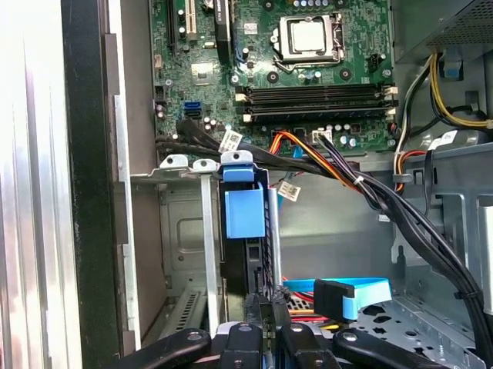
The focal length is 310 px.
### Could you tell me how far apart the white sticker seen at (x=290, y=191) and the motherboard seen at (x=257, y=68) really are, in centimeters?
13.3 centimeters

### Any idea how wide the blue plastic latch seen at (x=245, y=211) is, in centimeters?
2.1 centimeters

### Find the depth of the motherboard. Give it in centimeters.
30.8 centimeters

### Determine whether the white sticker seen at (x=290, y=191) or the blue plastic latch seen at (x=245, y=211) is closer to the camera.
the blue plastic latch

